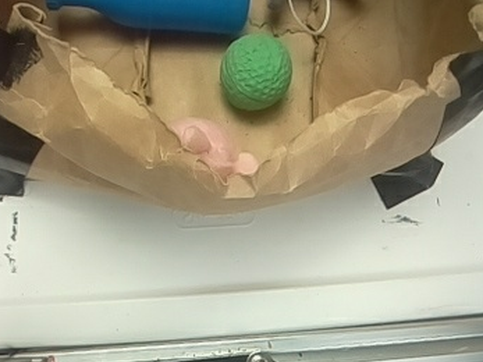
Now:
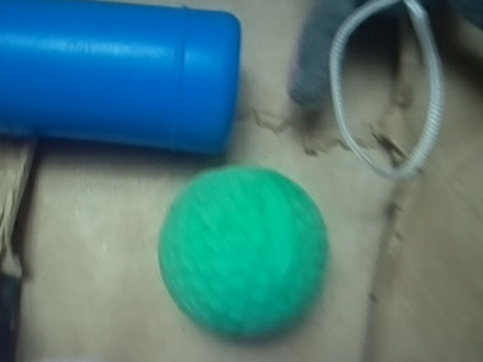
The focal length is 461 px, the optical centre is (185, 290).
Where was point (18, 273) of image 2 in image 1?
[148, 99]
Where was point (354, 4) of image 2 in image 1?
out of view
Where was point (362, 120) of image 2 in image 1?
[296, 19]
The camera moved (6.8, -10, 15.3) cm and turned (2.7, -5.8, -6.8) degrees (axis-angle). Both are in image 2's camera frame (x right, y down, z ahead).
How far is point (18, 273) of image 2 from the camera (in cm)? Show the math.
Match in image 1: (148, 99)
Lens distortion: small
With the camera's turn undone = (148, 99) rotated by (-2.7, 5.8, 6.8) degrees = (216, 124)
Parallax in x = 216 - 18 = 198 px
Pixels from centre = 216 - 185 = 31 px
Depth = (focal length * move right - pixels from centre * move ahead) / parallax = (461 * 6.8 - 31 * 15.3) / 198 = (3134.8 - 474.3) / 198 = 2660.5 / 198 = 13.4 cm
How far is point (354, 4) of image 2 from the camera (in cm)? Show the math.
Match in image 1: out of view, so can't triangulate
Depth by eye ≈ 11.4 cm
